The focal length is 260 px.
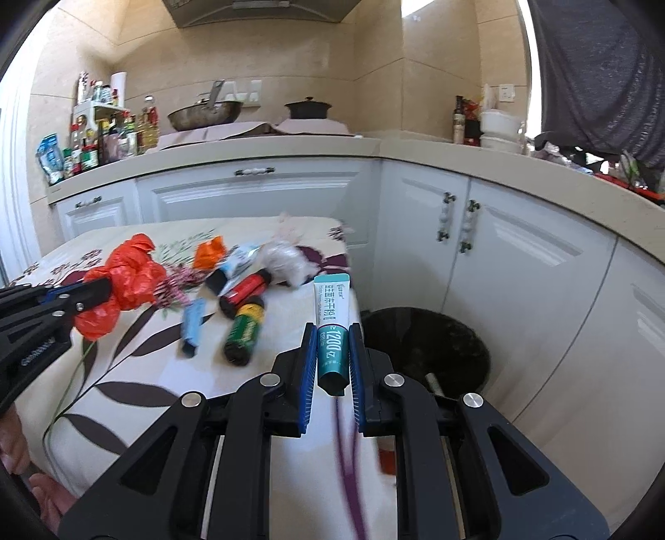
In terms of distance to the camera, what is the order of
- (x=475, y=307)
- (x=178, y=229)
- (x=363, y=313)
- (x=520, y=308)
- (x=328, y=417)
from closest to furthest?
1. (x=328, y=417)
2. (x=520, y=308)
3. (x=178, y=229)
4. (x=475, y=307)
5. (x=363, y=313)

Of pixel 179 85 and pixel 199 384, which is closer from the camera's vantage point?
pixel 199 384

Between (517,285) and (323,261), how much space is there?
0.364 meters

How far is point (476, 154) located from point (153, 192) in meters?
0.851

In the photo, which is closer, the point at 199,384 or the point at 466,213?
the point at 199,384

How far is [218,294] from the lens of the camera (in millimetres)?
240

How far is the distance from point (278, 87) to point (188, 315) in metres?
1.260

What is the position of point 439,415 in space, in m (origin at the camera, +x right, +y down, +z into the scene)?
(0.031, 0.044, 0.062)

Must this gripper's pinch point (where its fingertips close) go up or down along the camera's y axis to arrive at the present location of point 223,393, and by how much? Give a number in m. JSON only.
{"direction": "down", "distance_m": 0.049}

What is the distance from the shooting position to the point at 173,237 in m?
0.412

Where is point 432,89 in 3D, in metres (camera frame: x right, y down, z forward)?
(0.391, -0.712, 0.783)

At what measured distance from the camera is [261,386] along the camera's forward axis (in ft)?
0.241

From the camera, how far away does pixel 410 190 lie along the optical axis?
2.245ft

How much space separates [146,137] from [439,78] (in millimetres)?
1219

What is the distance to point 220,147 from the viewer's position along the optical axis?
0.619 meters

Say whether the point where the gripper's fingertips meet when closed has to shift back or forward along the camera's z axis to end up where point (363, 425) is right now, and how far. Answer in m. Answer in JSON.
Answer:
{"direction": "back", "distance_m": 0.065}

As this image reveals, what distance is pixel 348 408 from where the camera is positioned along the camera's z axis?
0.145 m

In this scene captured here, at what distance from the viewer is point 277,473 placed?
4.04 inches

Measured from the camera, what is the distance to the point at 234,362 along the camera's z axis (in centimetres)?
17.1

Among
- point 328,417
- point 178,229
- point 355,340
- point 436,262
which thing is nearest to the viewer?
point 355,340

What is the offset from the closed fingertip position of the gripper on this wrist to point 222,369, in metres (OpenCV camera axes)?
(-0.083, 0.039, 0.038)

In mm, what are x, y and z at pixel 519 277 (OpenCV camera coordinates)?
(344, 18, 384)

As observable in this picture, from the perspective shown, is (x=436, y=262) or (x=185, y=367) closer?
(x=185, y=367)

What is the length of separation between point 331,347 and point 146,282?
143mm

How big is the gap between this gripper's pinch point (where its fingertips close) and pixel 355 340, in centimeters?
2.5

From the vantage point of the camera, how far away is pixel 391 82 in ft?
2.650

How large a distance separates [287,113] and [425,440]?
1355 millimetres
